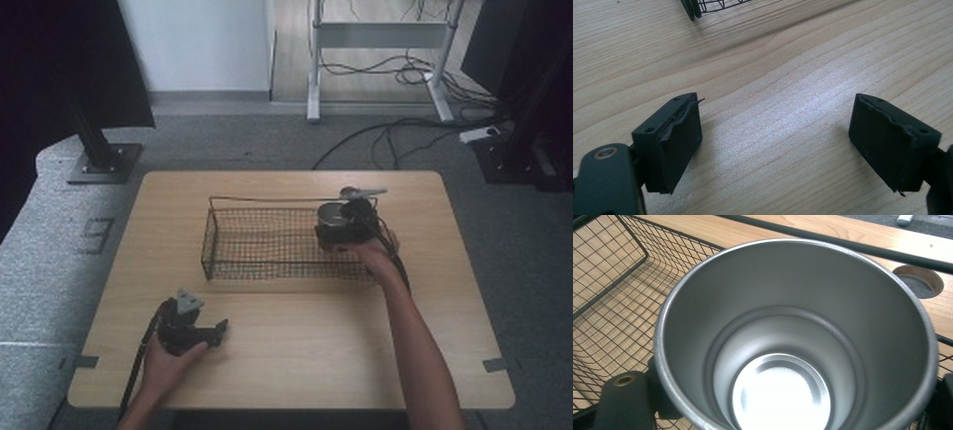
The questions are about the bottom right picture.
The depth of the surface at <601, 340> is 224 mm.
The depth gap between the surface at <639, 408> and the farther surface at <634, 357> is 155 mm.
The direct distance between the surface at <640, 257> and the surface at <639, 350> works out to 157 mm.
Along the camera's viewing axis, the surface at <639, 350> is 210 mm out.
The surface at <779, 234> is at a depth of 280 mm.
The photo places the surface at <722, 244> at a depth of 286 mm.
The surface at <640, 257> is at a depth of 288 mm.
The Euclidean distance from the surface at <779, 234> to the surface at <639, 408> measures 280 mm.
